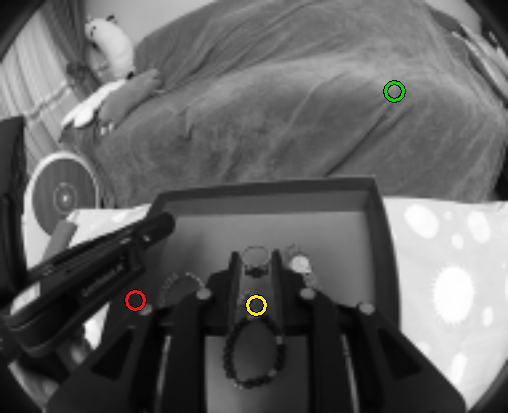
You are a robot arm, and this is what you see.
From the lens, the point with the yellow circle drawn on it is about six inches away.
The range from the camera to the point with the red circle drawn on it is seven inches.
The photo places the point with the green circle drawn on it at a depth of fifteen inches.
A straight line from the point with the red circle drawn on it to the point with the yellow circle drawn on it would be five inches long.
